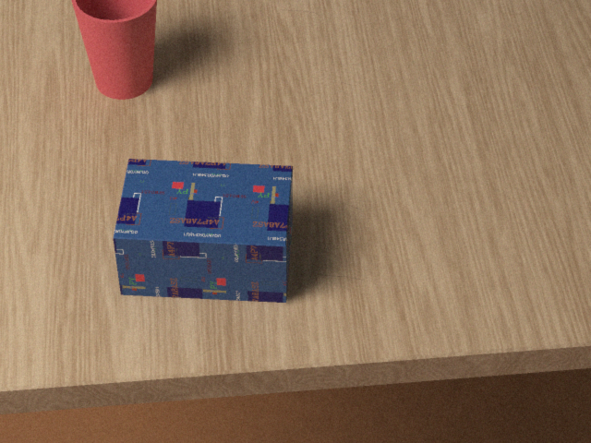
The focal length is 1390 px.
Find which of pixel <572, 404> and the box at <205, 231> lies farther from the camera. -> pixel <572, 404>
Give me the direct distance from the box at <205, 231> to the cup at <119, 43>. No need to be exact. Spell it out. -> two hundred three millimetres
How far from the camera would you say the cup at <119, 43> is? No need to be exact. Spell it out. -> one thousand fifty-six millimetres
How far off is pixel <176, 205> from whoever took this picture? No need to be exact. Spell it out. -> nine hundred forty-seven millimetres
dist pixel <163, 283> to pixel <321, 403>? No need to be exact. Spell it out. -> one thousand one hundred two millimetres
